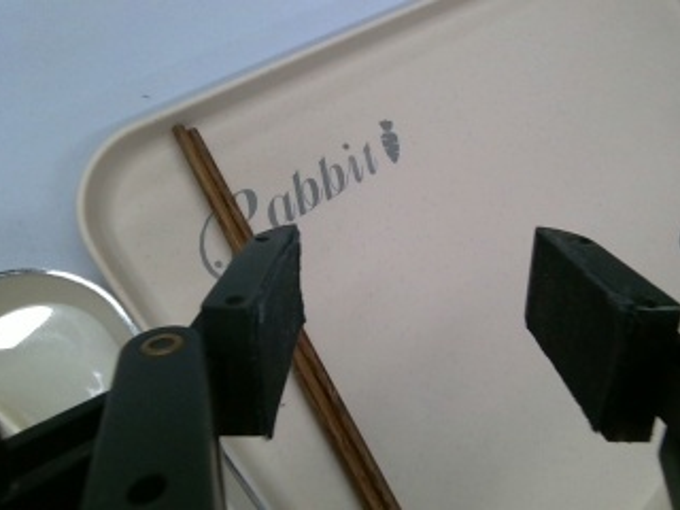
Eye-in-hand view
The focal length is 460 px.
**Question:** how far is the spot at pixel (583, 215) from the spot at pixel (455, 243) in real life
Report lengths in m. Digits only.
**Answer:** 0.080

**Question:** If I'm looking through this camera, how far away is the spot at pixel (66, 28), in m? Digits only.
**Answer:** 0.182

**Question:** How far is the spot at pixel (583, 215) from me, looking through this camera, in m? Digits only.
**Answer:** 0.232

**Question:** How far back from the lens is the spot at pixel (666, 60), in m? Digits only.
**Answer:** 0.275

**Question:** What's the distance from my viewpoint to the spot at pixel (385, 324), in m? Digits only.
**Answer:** 0.190

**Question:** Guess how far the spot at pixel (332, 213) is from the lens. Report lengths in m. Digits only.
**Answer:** 0.193

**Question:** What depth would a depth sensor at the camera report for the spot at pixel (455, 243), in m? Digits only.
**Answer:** 0.207

